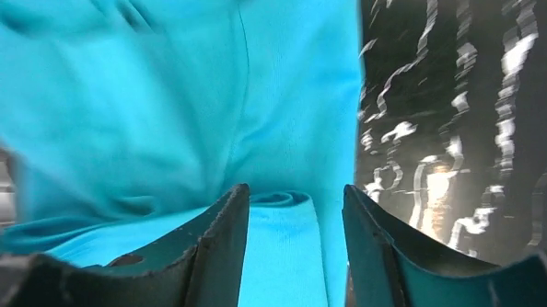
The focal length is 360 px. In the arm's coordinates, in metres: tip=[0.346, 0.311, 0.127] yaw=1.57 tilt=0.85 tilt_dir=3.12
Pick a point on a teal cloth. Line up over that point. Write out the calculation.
Teal cloth: pixel (152, 96)
Spot straight below the gripper: (292, 172)
Gap right in the image ≈ -0.090 m
Gap up in the image ≈ 0.051 m
Image right, in the arm's axes = (cos(yaw), sin(yaw)) = (cos(1.57), sin(1.57)) = (0.001, 1.000)
Image up, in the arm's axes = (-sin(yaw), cos(yaw)) = (-1.000, 0.001)
Move = gap right × image right + gap up × image up = -0.090 × (0.001, 1.000) + 0.051 × (-1.000, 0.001) = (-0.051, -0.090) m
Target = tip + move = (0.346, 0.311) + (-0.051, -0.090) = (0.295, 0.221) m
Distance to move = √((-0.051)² + (-0.090)²) = 0.103 m
Lined up to begin with (within 0.02 m)? 0.103 ≥ 0.02, so no
